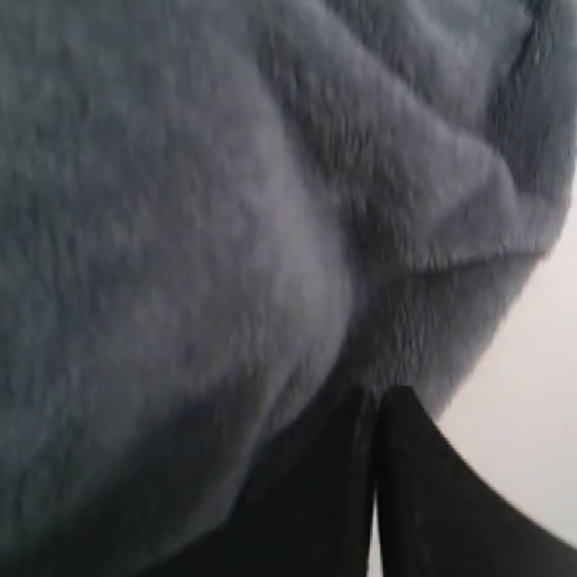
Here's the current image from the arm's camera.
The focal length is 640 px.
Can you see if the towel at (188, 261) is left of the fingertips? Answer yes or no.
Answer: Yes.
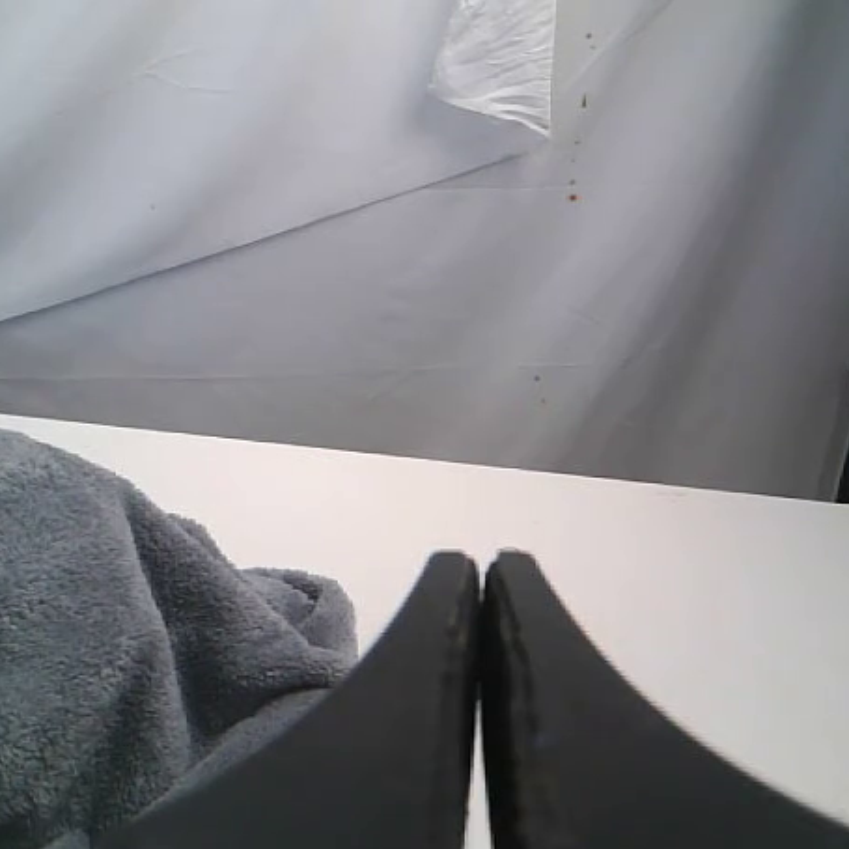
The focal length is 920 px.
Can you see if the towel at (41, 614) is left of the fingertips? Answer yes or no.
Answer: Yes.
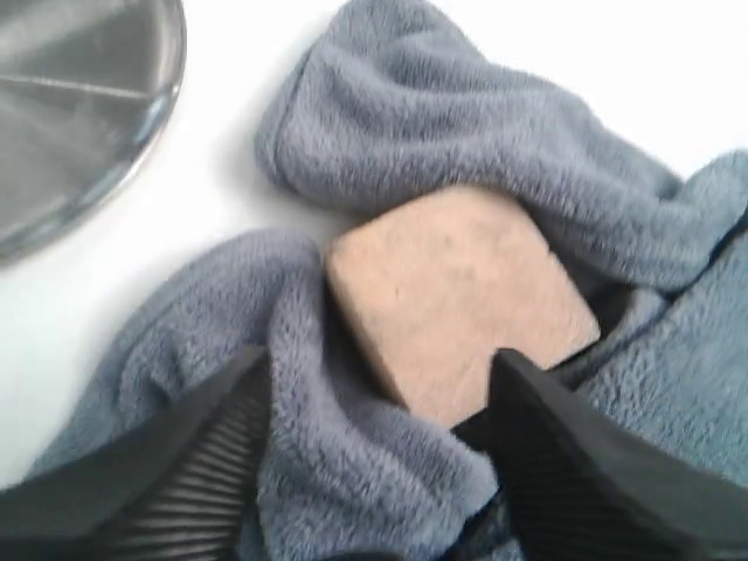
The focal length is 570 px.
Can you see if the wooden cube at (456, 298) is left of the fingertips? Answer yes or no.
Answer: No.
